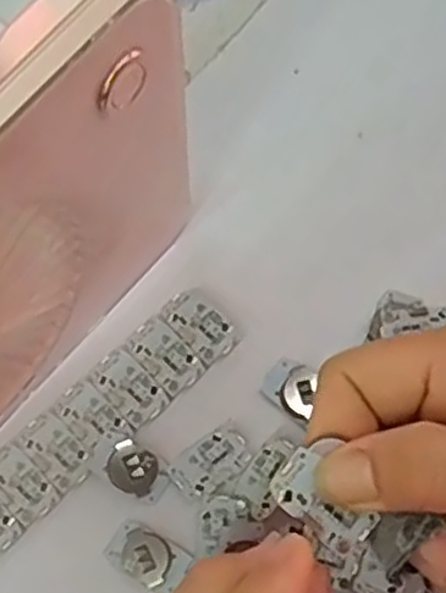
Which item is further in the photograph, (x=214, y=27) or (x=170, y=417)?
(x=214, y=27)

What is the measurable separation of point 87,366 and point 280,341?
75 millimetres

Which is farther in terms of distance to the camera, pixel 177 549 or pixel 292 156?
pixel 292 156

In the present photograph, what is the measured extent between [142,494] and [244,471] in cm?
3.9

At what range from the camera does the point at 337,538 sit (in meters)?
0.21

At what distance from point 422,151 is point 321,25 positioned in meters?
0.07

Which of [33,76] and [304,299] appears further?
[304,299]

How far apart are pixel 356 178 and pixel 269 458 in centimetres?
12.3

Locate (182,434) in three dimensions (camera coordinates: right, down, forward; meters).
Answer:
(-0.015, 0.052, 0.299)

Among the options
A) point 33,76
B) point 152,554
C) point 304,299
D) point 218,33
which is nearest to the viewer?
point 33,76

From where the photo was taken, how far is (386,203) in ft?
1.12

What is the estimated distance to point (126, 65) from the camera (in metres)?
0.22

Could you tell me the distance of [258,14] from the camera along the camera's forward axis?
37.2 centimetres

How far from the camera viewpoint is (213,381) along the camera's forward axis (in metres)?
0.31

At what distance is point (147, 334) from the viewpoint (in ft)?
1.02

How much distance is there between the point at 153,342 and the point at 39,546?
0.09 m

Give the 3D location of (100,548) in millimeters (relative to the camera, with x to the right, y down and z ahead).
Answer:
(-45, 91, 285)

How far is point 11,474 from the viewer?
0.29 metres

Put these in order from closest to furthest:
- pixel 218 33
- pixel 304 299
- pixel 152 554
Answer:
pixel 152 554, pixel 304 299, pixel 218 33

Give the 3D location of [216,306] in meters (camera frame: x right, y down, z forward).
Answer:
(-0.003, 0.005, 0.321)

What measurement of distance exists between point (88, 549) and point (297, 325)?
4.63 inches

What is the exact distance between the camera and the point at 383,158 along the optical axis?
348 mm

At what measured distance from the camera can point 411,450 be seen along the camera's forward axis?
0.669ft
